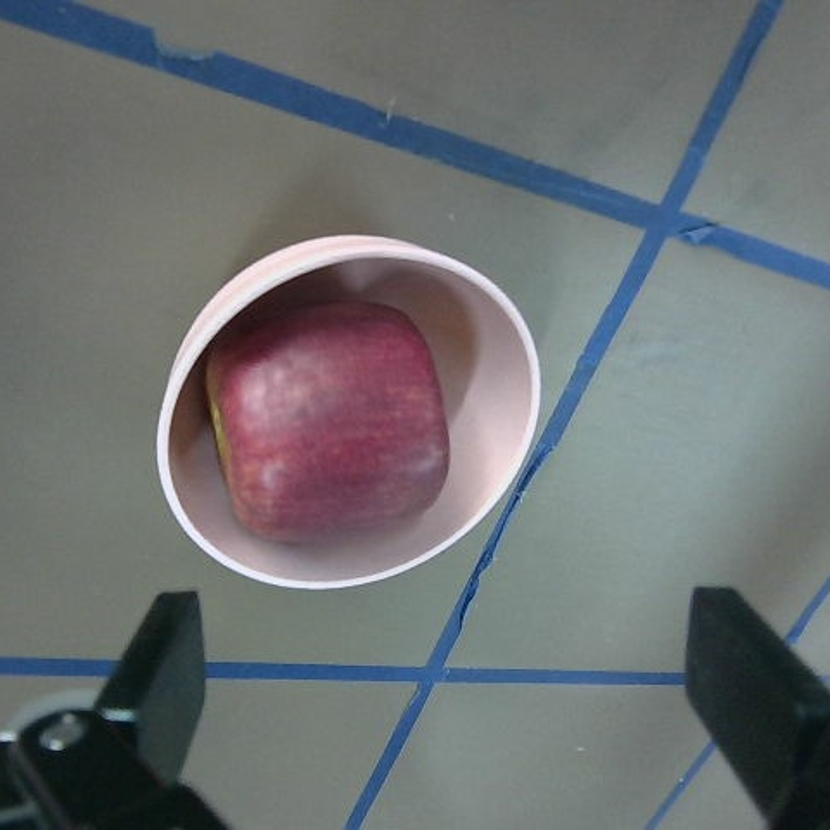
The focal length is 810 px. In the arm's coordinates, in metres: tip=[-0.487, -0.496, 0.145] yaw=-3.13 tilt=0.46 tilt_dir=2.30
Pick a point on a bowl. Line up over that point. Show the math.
Bowl: pixel (476, 332)
Spot straight below the gripper: (339, 407)
Gap right in the picture ≈ 0.056 m
Gap up in the picture ≈ -0.002 m
Picture right, in the arm's axes = (cos(yaw), sin(yaw)) = (cos(-3.13), sin(-3.13)) = (-1.000, -0.012)
Picture up, in the arm's axes = (-sin(yaw), cos(yaw)) = (0.012, -1.000)
Move = gap right · picture right + gap up · picture up = 0.056 · (-1.000, -0.012) + (-0.002) · (0.012, -1.000) = (-0.056, 0.001) m
New position = tip + move = (-0.487, -0.496) + (-0.056, 0.001) = (-0.543, -0.495) m
Distance to move = √((-0.056)² + 0.001²) = 0.056 m
Lined up to begin with (within 0.02 m)? 0.056 ≥ 0.02, so no
